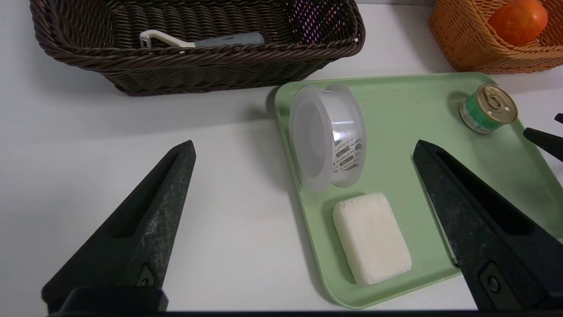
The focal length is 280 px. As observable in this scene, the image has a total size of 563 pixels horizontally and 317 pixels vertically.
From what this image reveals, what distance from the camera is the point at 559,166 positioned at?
0.423m

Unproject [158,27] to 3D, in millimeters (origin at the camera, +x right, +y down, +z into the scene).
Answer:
(-156, -167, 365)

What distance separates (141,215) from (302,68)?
0.913ft

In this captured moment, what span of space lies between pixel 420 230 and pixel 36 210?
0.398m

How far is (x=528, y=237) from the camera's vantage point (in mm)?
71

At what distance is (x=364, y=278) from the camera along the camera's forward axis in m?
0.271

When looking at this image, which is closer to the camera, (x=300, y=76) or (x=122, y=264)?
(x=122, y=264)

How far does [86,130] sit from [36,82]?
8.3 centimetres

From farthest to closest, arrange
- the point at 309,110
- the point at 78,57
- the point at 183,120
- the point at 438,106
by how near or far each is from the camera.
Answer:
1. the point at 438,106
2. the point at 183,120
3. the point at 309,110
4. the point at 78,57

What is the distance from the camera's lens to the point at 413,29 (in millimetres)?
482

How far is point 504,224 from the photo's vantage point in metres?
0.080

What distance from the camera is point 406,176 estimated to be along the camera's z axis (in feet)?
1.173

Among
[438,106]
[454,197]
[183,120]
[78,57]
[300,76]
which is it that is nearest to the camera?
[454,197]

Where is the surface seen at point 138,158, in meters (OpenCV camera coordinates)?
(-0.148, 0.002, 0.299)

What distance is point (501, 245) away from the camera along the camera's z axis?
71mm

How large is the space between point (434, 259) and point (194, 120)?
0.318 metres

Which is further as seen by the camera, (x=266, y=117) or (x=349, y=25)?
(x=266, y=117)

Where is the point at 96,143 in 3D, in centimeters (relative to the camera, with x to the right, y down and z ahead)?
(-19.2, -1.4, 29.6)

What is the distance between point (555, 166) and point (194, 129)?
0.523 m

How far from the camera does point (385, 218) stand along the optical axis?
0.972ft

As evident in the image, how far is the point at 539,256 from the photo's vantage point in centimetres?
6.7

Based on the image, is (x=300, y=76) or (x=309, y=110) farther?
(x=300, y=76)

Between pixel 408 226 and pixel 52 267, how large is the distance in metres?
0.359
